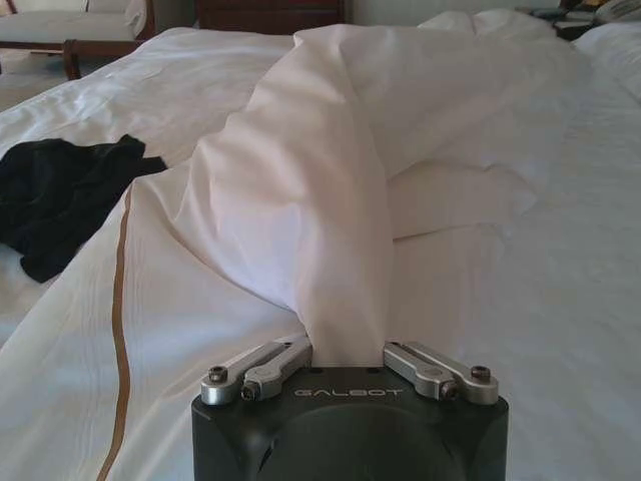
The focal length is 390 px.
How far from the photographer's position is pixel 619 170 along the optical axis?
30.59 inches

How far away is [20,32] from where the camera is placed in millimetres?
3089

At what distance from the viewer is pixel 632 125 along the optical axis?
0.94m

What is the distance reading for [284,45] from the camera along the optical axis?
4.544 feet

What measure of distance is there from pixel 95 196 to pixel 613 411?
73.4 centimetres

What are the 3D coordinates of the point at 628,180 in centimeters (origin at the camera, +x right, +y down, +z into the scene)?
(60.3, -12.2, 74.7)

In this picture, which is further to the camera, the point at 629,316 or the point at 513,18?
the point at 513,18

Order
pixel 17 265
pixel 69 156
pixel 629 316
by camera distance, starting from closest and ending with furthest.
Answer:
1. pixel 629 316
2. pixel 17 265
3. pixel 69 156

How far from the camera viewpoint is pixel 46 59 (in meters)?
3.69

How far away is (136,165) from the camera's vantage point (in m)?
0.68

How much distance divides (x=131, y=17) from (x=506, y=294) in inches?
136.91

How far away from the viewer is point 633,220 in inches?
25.62

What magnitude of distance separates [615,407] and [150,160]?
2.516 ft

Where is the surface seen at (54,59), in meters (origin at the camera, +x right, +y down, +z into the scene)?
(-2.435, -1.727, 3.636)

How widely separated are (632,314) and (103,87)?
1.31 m

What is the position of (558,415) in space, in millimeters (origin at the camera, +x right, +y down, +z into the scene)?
(253, 178, 404)

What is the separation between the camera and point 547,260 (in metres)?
0.59

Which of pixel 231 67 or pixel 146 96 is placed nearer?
pixel 146 96

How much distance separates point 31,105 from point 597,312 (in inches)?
53.72

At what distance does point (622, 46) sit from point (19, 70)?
4.33 metres

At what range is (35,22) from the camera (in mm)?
3159

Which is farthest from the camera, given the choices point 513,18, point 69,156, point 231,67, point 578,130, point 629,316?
point 513,18

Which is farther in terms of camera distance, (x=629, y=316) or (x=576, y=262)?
(x=576, y=262)
